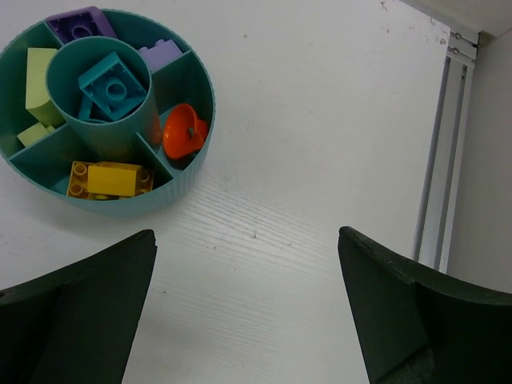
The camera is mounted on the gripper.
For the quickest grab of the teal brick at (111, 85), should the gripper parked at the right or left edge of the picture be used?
Left
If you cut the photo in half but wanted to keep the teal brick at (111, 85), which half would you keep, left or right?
Left
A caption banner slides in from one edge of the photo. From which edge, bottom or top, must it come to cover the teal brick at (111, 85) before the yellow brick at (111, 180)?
Top
